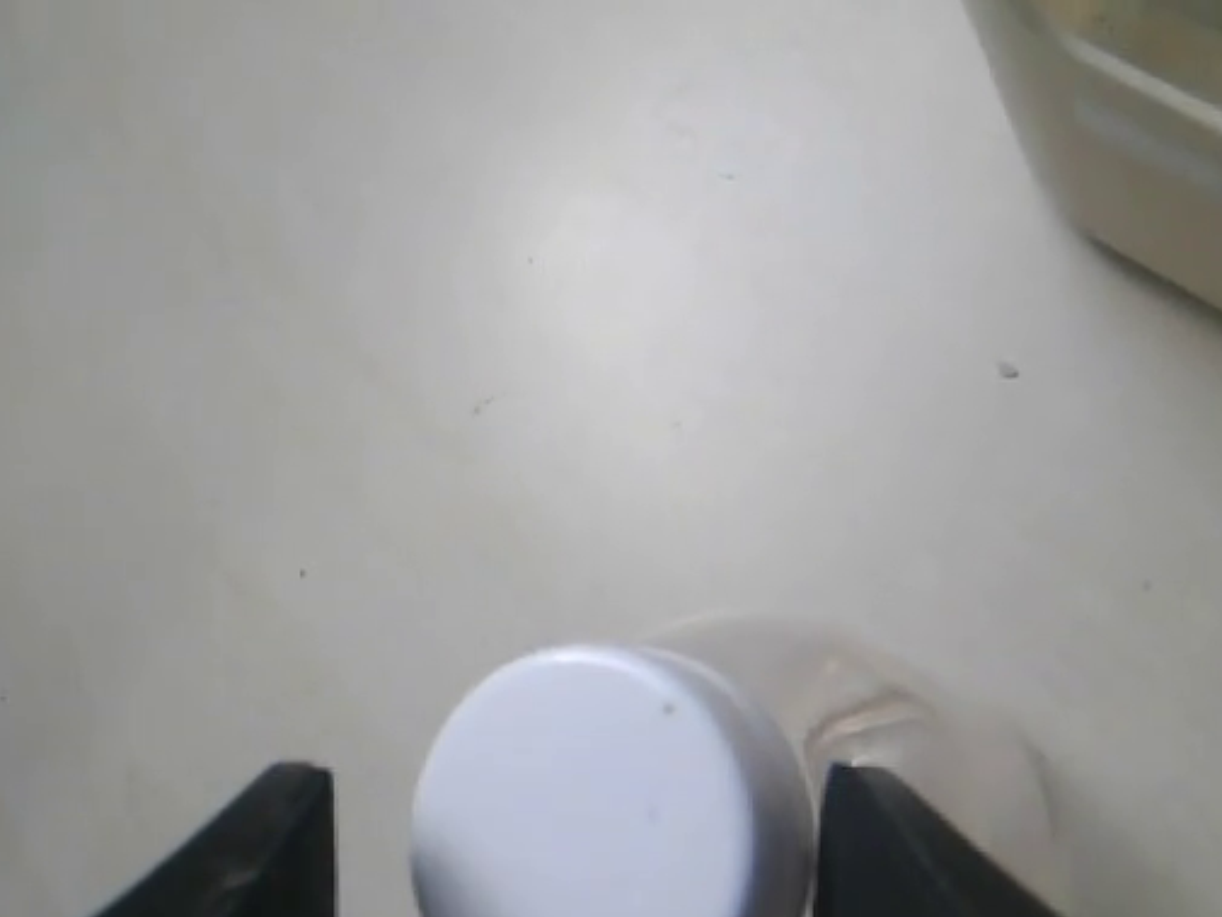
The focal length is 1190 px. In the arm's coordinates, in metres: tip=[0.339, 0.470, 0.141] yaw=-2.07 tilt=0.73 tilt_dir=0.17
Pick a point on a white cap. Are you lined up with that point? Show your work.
White cap: at (606, 833)
Spot straight below the gripper: (581, 847)
Error right in the picture ≈ 0.007 m
Error up in the picture ≈ 0.002 m
Picture right, in the arm's axes = (cos(yaw), sin(yaw)) = (cos(-2.07), sin(-2.07)) = (-0.479, -0.878)
Picture up, in the arm's axes = (-sin(yaw), cos(yaw)) = (0.878, -0.479)
Move = error right × picture right + error up × picture up = 0.007 × (-0.479, -0.878) + 0.002 × (0.878, -0.479) = (-0.002, -0.007) m
Target = tip + move = (0.339, 0.470) + (-0.002, -0.007) = (0.337, 0.463) m
Length of the move = √((-0.002)² + (-0.007)²) = 0.007 m
Lined up (within 0.02 m)? 0.007 < 0.02, so yes
